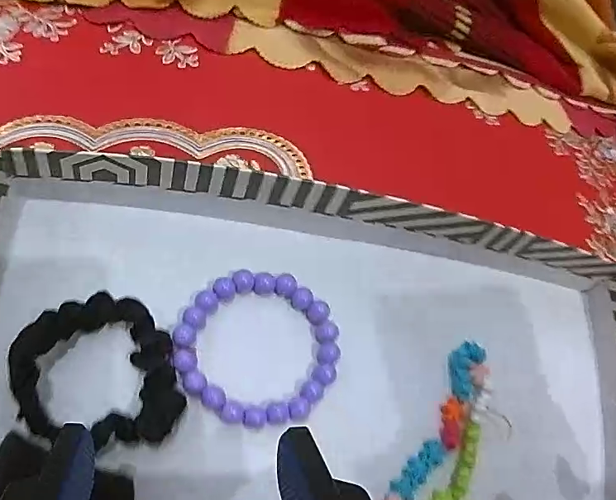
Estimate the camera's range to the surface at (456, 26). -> 0.346 m
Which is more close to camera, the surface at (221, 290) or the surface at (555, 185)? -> The surface at (221, 290)
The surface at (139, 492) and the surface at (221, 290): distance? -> 0.087 m
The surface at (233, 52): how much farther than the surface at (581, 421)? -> 0.040 m
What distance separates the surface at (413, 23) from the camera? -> 0.343 m
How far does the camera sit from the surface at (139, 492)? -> 0.165 m
